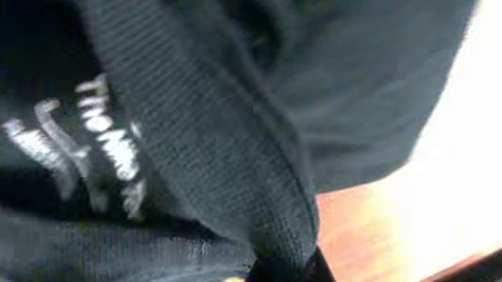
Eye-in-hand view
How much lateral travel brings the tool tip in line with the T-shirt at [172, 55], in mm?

left by 34

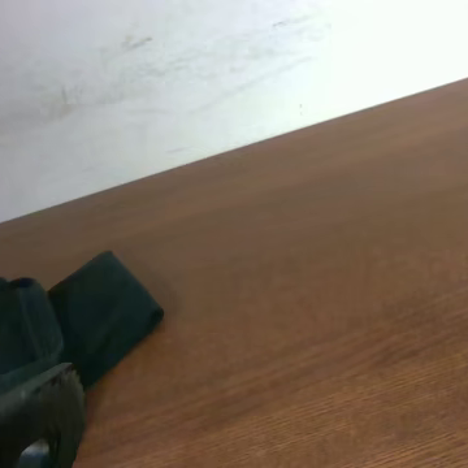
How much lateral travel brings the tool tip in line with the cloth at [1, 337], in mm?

left by 238

